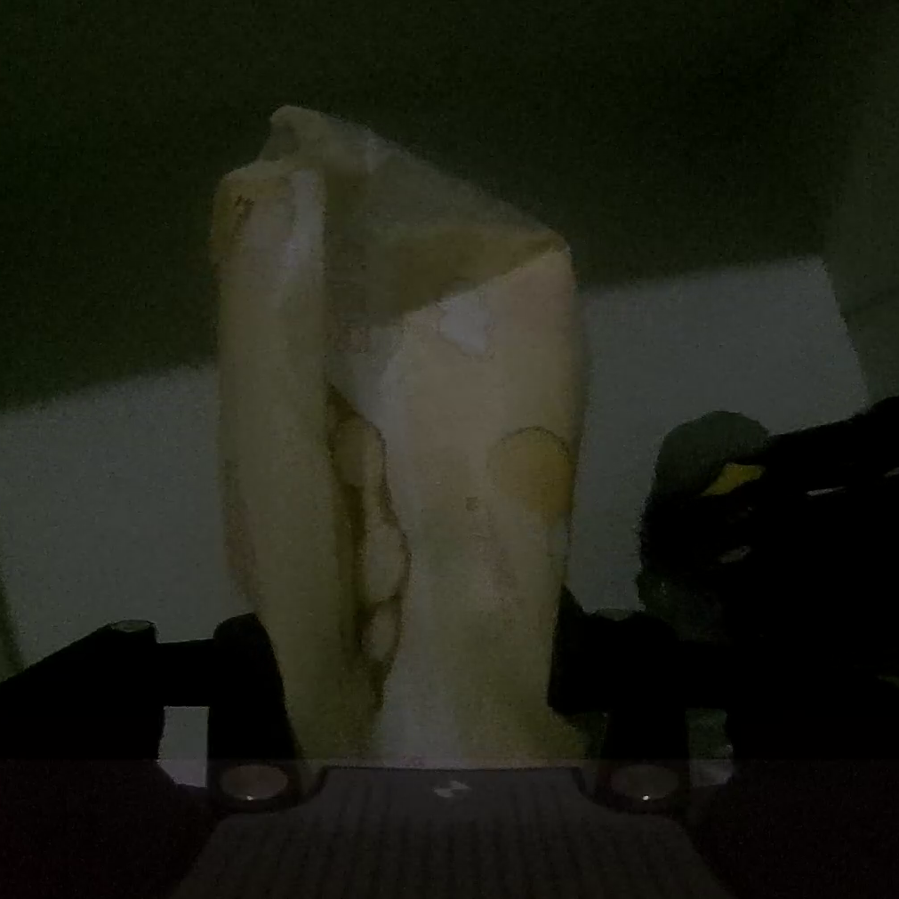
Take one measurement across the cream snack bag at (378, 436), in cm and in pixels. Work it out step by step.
Physical size: about 5.8 cm
Opposite edges: (219, 442), (581, 429)
Size in the image = sqrt((581 - 219)^2 + (442 - 429)^2) = 362 px
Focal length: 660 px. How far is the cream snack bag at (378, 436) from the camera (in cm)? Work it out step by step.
Distance from the camera = focal length * physical size / size in the image = 660 * 5.8 / 362 = 10.6 cm
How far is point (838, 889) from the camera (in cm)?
3.9
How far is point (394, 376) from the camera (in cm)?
10.5
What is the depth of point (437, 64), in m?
0.195
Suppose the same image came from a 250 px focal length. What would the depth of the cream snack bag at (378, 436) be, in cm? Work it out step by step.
Distance from the camera = focal length * physical size / size in the image = 250 * 5.8 / 362 = 4.0 cm
